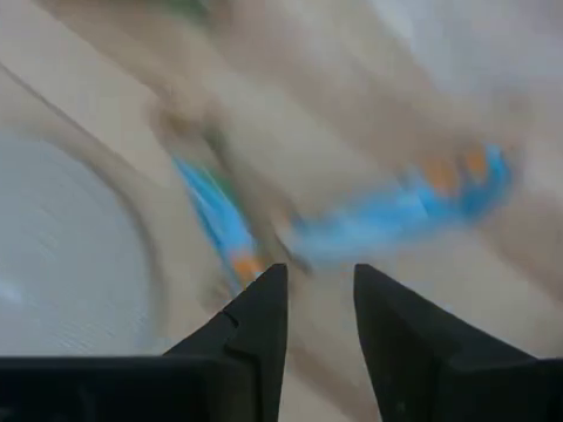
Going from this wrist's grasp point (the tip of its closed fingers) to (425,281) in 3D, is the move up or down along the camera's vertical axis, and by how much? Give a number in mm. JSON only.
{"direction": "down", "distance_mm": 21}

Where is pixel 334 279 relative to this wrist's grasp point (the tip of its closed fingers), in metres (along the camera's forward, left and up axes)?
(0.115, -0.020, -0.021)

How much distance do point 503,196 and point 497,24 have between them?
9.0 centimetres

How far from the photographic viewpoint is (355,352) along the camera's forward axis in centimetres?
22.7

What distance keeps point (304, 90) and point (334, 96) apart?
0.017 metres

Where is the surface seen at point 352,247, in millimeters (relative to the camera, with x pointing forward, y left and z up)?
(209, -39, -20)

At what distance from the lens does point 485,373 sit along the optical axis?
0.047 m

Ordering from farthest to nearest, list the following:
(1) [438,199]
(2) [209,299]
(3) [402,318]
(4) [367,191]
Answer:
(2) [209,299] > (4) [367,191] > (1) [438,199] > (3) [402,318]

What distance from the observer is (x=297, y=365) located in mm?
233

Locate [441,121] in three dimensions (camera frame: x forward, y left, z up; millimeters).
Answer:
(206, -87, 49)

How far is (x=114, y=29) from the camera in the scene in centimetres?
22.6

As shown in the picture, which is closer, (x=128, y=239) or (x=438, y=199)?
(x=438, y=199)

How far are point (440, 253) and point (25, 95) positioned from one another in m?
0.270

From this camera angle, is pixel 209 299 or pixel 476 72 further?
pixel 209 299

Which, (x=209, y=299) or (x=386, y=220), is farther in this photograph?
(x=209, y=299)

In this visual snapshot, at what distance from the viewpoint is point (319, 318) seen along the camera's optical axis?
0.228 meters

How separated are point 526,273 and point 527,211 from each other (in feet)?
0.114

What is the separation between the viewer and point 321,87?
8.38 inches

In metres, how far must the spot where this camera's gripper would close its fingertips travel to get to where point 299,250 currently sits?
0.115

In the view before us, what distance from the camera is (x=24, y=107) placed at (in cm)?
23.9

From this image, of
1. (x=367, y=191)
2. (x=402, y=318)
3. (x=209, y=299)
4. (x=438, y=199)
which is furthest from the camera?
(x=209, y=299)

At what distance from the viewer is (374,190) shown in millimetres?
214

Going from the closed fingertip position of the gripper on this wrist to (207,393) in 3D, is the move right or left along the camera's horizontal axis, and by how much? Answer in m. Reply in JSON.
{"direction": "left", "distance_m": 0.019}

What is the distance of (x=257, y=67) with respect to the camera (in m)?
0.217

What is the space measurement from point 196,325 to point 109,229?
0.080m

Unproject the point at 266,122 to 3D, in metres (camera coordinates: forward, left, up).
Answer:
(0.219, 0.008, 0.051)
